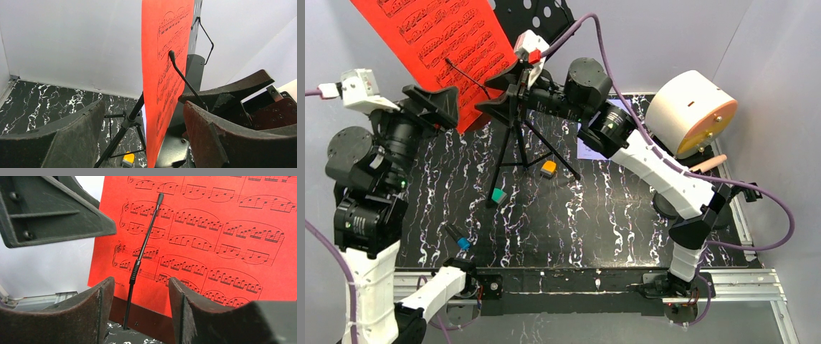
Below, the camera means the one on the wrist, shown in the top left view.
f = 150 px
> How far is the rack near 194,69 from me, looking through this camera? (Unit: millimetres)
roughly 396 mm
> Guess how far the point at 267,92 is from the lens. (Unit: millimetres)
roughly 206 mm
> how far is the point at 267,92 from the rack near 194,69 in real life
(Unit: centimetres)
roughly 20 cm
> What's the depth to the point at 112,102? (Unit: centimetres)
roughly 83 cm
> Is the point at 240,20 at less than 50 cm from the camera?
no
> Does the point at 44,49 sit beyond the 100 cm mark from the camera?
no
